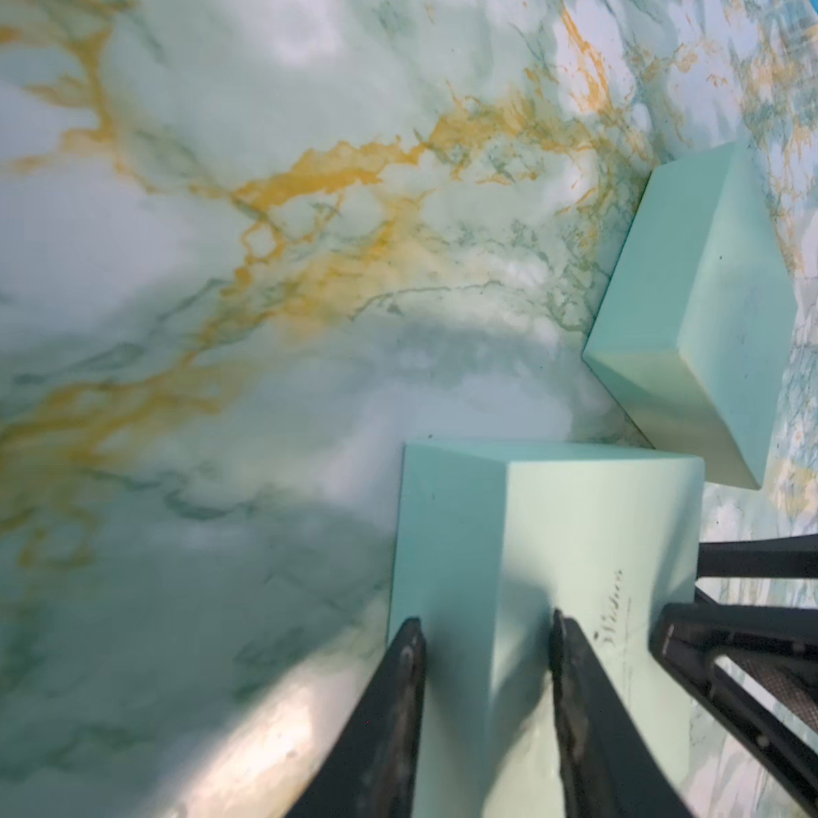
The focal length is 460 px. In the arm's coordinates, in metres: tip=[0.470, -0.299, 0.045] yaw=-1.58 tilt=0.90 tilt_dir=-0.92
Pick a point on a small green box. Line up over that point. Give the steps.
Small green box: at (572, 538)
Where the gripper would land: (474, 650)
Gap right in the picture ≈ 0.020 m
Gap up in the picture ≈ 0.020 m
Picture right, in the arm's axes = (cos(yaw), sin(yaw)) = (cos(-1.58), sin(-1.58)) = (-0.009, -1.000)
Picture up, in the arm's axes = (-sin(yaw), cos(yaw)) = (1.000, -0.009)
Move = gap right * picture right + gap up * picture up = 0.020 * (-0.009, -1.000) + 0.020 * (1.000, -0.009) = (0.020, -0.020) m
Target = tip + move = (0.470, -0.299) + (0.020, -0.020) = (0.490, -0.319) m
Distance to move = sqrt(0.020^2 + (-0.020)^2) = 0.028 m
Lined up before moving (within 0.02 m)? 0.028 >= 0.02, so no
